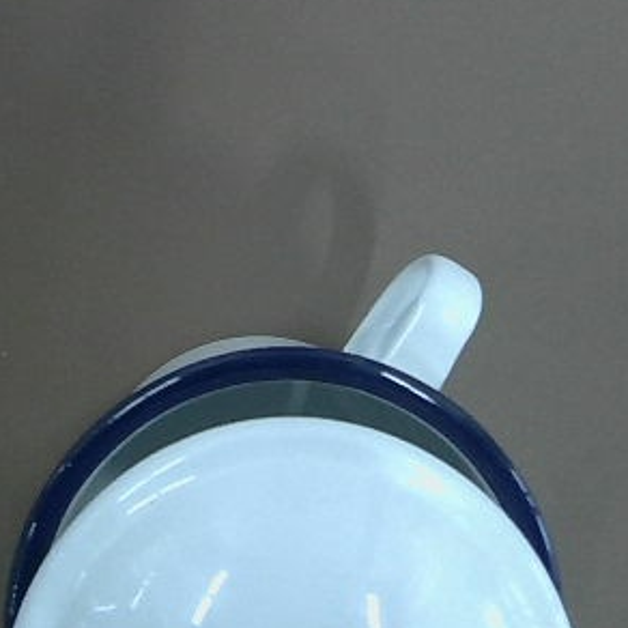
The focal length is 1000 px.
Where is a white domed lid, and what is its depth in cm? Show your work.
Location: (287, 575)
Edge pixels: (35, 579), (549, 579)
Apparent size = 549 - 35 = 514 px
Real size: about 8.5 cm
Distance from the camera = focal length * real size / apparent size = 1000 * 8.5 / 514 = 16.5 cm
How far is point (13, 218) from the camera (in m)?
0.294
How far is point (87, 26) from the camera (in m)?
0.296
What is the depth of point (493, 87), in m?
0.300
